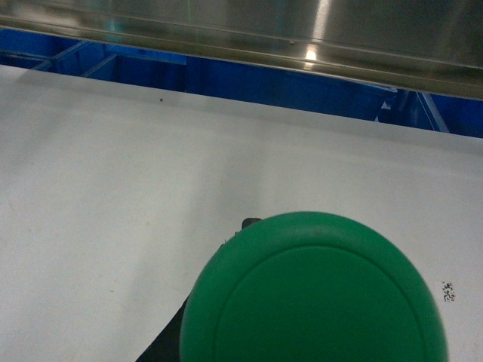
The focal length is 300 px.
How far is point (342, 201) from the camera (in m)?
0.335
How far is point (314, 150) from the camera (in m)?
0.385
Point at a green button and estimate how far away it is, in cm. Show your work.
Pixel: (313, 295)
Edge pixels: (194, 286), (427, 286)
Apparent span = 427 - 194 = 233 px
Real span ≈ 5.4 cm
Distance = focal length · real span / apparent span = 300 · 5.4 / 233 = 7.0 cm
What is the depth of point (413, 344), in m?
0.062
